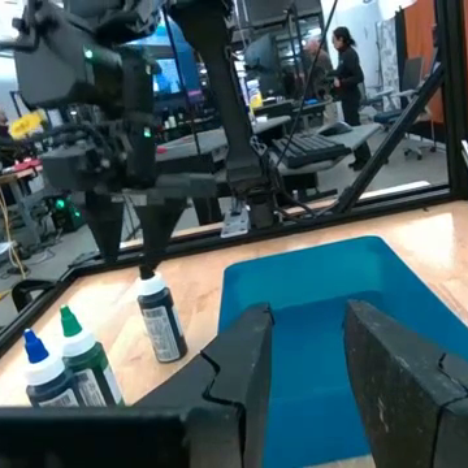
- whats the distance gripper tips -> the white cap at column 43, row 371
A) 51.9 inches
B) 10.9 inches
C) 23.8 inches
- B)
